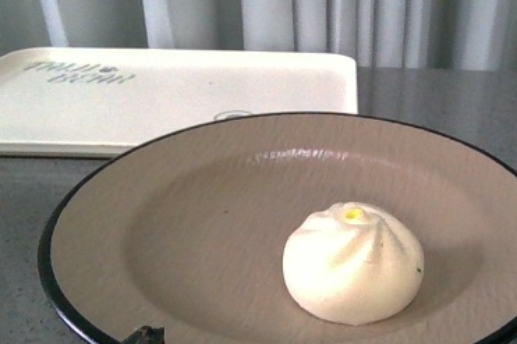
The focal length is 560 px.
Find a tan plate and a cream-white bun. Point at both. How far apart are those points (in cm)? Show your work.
Tan plate: at (167, 227), depth: about 26.9 cm
Cream-white bun: at (354, 265), depth: about 20.7 cm
Gap across the image: about 8.9 cm
Depth gap = 26.9 - 20.7 = 6.2 cm
Distance = sqrt(gap across the image^2 + depth gap^2) = sqrt(8.9^2 + 6.2^2) = 10.8 cm
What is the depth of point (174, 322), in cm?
19.6
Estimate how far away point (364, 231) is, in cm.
21.2
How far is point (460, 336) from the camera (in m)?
0.183
